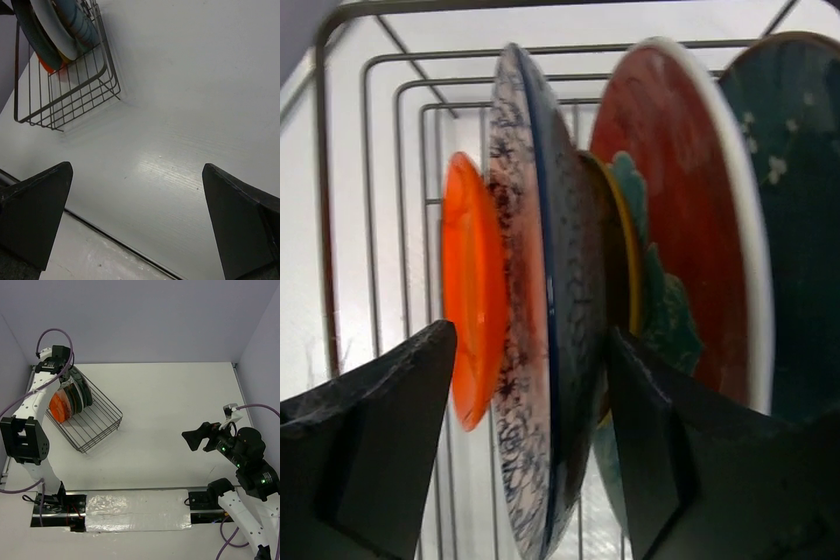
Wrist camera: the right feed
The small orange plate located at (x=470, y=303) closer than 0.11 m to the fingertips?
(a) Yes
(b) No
(a)
